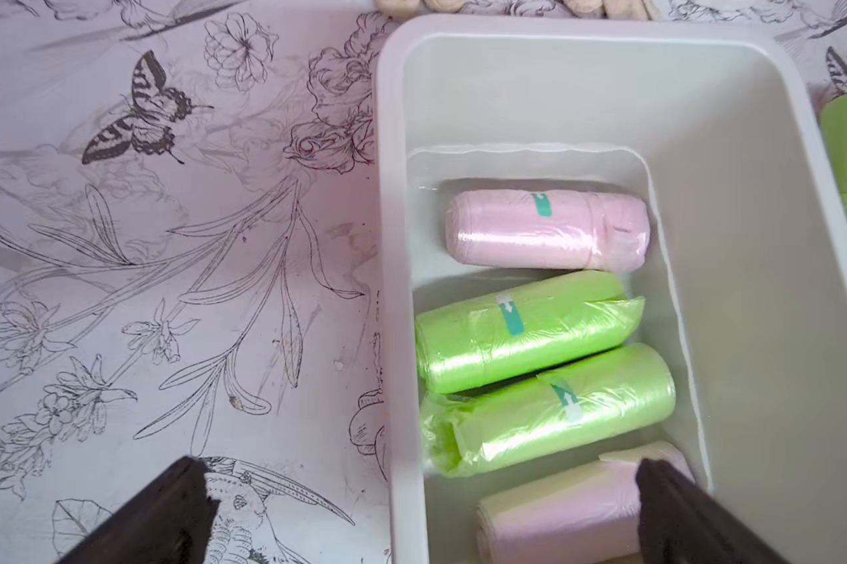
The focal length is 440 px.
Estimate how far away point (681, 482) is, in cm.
8.7
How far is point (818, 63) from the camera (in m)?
0.41
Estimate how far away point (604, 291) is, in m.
0.28
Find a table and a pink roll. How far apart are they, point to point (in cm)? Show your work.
Table: at (157, 256), depth ≈ 29.7 cm
Pink roll: at (547, 230), depth ≈ 28.8 cm
Offset across the image ≈ 25.8 cm
Depth offset = 29.7 − 28.8 = 0.9 cm
Distance = √(offset across the image² + depth offset²) = √(25.8² + 0.9²) = 25.8 cm
